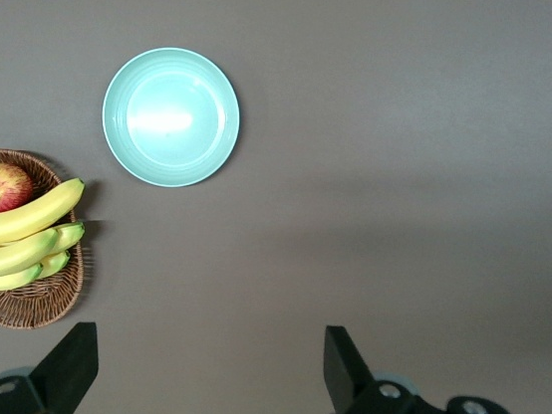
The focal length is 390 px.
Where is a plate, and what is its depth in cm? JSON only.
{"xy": [169, 106], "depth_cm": 57.3}
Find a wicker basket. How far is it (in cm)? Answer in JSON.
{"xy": [35, 306], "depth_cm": 61.3}
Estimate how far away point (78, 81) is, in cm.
57.4
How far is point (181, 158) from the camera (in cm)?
58.1
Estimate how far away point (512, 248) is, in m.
0.608
